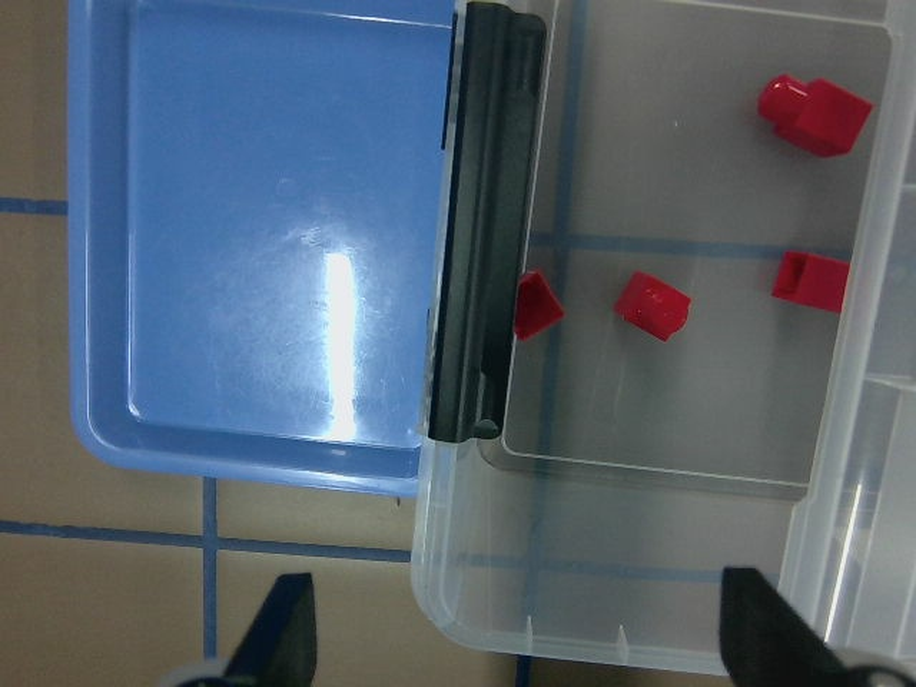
### How far left/right must the TCP travel to sit in line with the red block @ (822, 118)? In cm, please. Number only. Positive means right.
19.8

### Question for the scene: gripper goes 16 cm ahead in its facing direction — is the red block @ (822, 118) still beyond it? Reply YES or NO.
YES.

### up or down, tool frame, gripper line to the red block @ (822, 118), how far
In cm, please. Number only. Use signs: + is down.
-16.5

